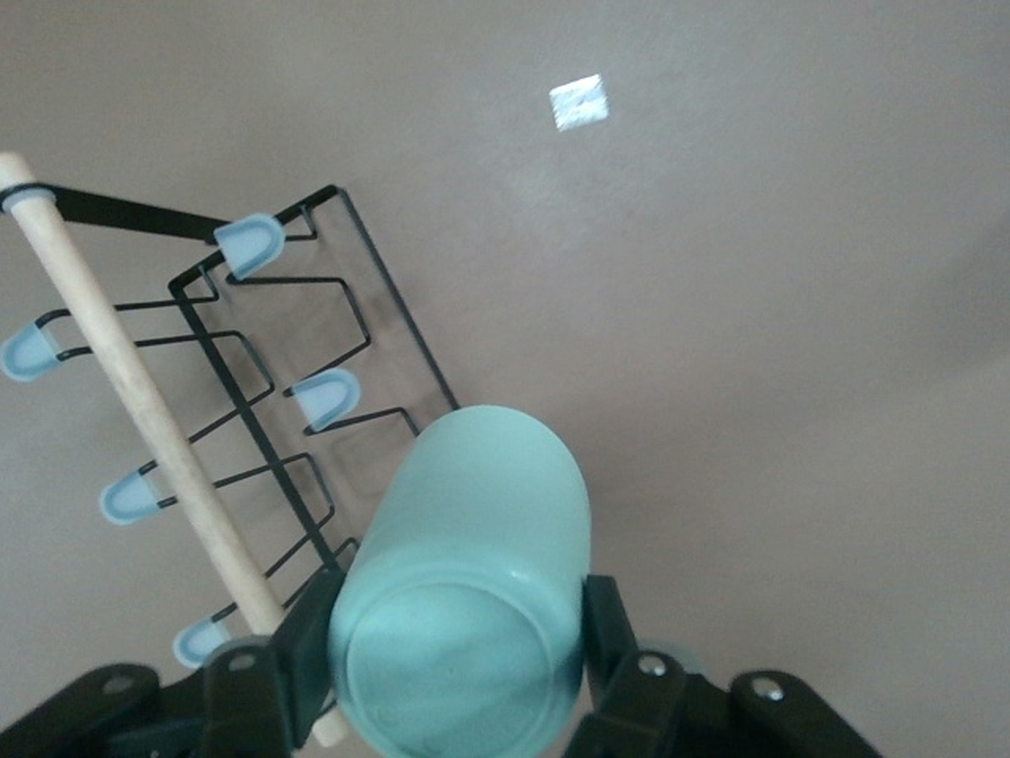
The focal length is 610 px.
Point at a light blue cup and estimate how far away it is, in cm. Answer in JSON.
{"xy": [458, 619], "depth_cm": 12.3}
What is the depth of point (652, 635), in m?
0.402
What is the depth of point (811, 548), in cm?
38.2
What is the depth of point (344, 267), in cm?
38.6
